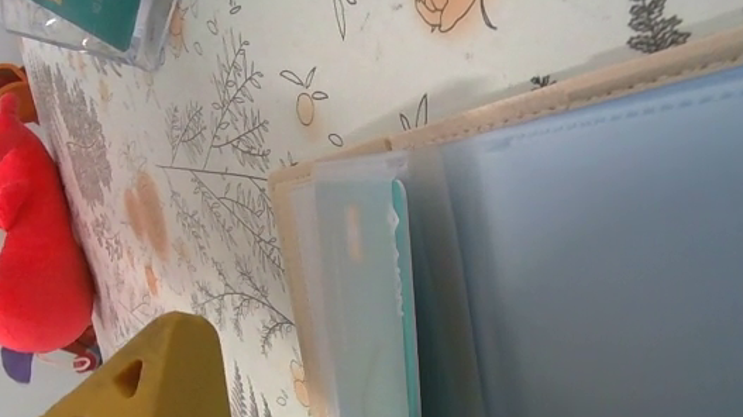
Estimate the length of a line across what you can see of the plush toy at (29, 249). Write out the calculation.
Real size ~ 19.4 cm
Opposite edges: (29, 131), (29, 351)
Size in the image = 351 - 131 = 220 px
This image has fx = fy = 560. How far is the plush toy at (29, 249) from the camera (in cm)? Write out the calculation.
Depth = focal length * real size / size in the image = 560 * 19.4 / 220 = 49.4 cm
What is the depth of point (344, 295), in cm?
13.6
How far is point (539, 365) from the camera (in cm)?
9.5
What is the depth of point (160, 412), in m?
0.095
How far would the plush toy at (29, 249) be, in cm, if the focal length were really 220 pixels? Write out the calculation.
Depth = focal length * real size / size in the image = 220 * 19.4 / 220 = 19.4 cm
